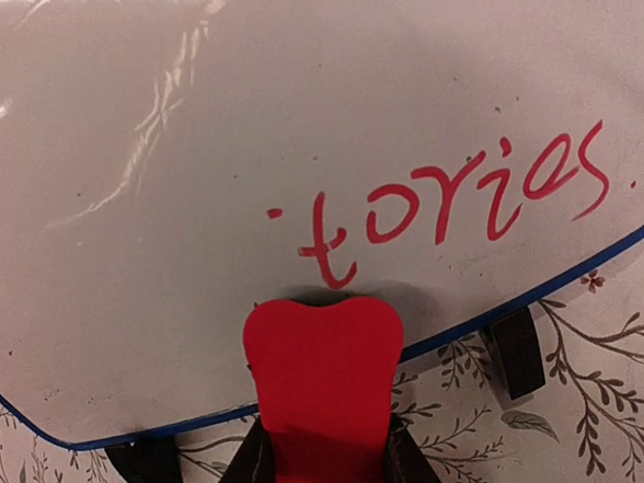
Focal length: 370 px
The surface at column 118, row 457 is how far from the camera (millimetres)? The depth is 113 mm.
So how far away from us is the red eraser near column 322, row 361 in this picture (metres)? I'd estimate 0.084 m.
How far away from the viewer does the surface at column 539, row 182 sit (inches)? About 3.6 in.
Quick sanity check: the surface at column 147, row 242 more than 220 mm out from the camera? no
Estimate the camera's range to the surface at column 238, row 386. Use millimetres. 117 mm, roughly.
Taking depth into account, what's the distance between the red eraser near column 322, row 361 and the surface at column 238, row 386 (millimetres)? I'd say 48 mm.
